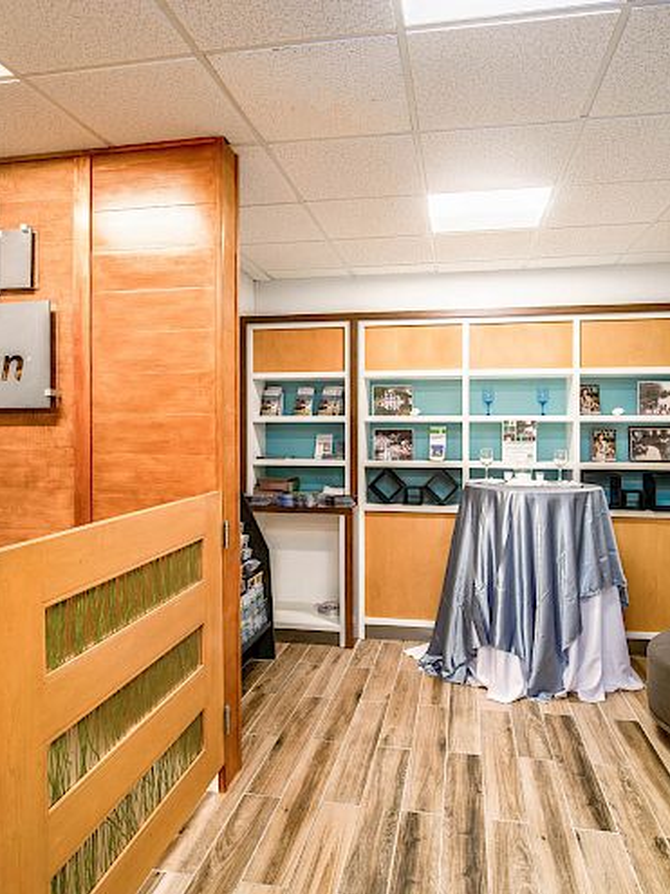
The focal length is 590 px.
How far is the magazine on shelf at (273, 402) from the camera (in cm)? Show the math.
Edges: (271, 385), (271, 416)
Physical size ~ 24.9 cm
Size in the image = 416 - 385 = 31 px
Depth = focal length * physical size / size in the image = 590 * 24.9 / 31 = 473.9 cm
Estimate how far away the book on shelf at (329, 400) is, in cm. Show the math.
Edges: (330, 384), (330, 416)
Physical size ~ 24.0 cm
Size in the image = 416 - 384 = 32 px
Depth = focal length * physical size / size in the image = 590 * 24.0 / 32 = 442.5 cm
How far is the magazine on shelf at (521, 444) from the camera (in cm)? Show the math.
Edges: (518, 419), (518, 469)
Physical size ~ 37.6 cm
Size in the image = 469 - 419 = 50 px
Depth = focal length * physical size / size in the image = 590 * 37.6 / 50 = 443.7 cm
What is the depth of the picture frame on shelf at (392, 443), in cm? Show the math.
Edges: (372, 445), (413, 445)
Physical size ~ 31.7 cm
Size in the image = 413 - 372 = 41 px
Depth = focal length * physical size / size in the image = 590 * 31.7 / 41 = 456.2 cm
